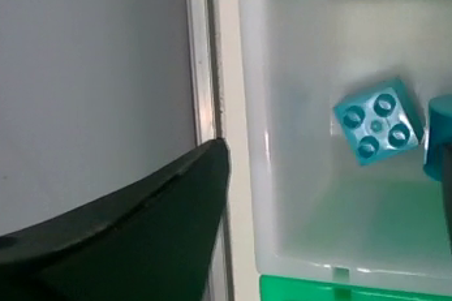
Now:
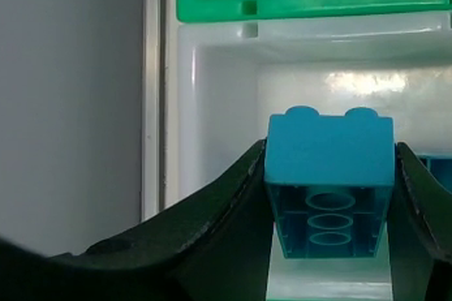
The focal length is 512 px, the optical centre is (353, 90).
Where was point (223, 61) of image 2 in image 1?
[293, 5]
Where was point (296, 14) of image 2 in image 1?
out of view
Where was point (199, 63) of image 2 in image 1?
[267, 13]
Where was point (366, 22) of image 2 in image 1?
out of view
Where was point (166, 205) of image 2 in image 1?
[223, 135]
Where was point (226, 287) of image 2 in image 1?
on the gripper
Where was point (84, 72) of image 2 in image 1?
out of view
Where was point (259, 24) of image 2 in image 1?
out of view
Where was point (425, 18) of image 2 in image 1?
out of view
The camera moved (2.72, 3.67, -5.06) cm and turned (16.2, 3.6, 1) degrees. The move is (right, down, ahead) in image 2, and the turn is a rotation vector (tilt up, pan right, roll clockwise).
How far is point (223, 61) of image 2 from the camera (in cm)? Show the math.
Same point in image 1: (293, 5)
Lens distortion: small
Corrected for the turn = (293, 5) rotated by (-16.2, -3.6, -1) degrees = (260, 152)
Disparity in y = 152 - 61 = 91 px
Pixels from centre = 152 - 90 = 62 px
Depth = (focal length · move down - pixels from centre · move ahead) / disparity = (512 · 3.67 - 62 · (-5.06)) / 91 = (1879.04 - (-313.72)) / 91 = 2192.76 / 91 = 24.1 cm
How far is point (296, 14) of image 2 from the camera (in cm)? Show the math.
Same point in image 1: out of view, so can't triangulate
Depth by eye ≈ 21.9 cm
